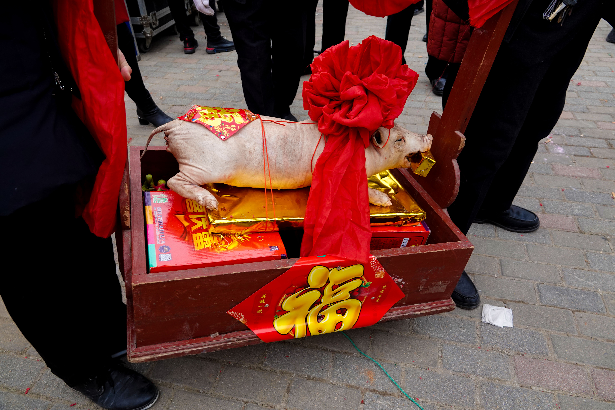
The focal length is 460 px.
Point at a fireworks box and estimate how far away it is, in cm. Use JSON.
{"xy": [195, 238], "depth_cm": 96.0}
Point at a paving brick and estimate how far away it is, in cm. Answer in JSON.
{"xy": [552, 375], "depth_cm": 108.0}
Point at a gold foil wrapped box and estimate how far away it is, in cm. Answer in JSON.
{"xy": [294, 204], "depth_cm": 104.8}
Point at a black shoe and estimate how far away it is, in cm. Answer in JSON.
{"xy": [511, 219], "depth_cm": 151.6}
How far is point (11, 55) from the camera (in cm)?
63.7
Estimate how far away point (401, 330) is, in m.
1.170
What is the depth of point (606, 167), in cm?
186.0
